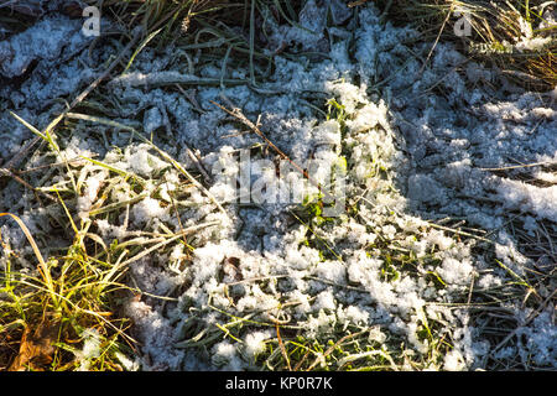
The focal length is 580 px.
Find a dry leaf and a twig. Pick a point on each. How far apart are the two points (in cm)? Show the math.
Dry leaf: pixel (35, 348), depth ~ 47.6 cm
Twig: pixel (266, 140), depth ~ 55.6 cm
Difference across the image ~ 25.9 cm
Depth difference = 55.6 - 47.6 = 8.0 cm
Straight-line distance = sqrt(difference across the image**2 + depth difference**2) = sqrt(25.9**2 + 8.0**2) = 27.1 cm
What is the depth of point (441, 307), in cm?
49.6
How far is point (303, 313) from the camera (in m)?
0.49
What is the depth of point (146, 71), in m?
0.60
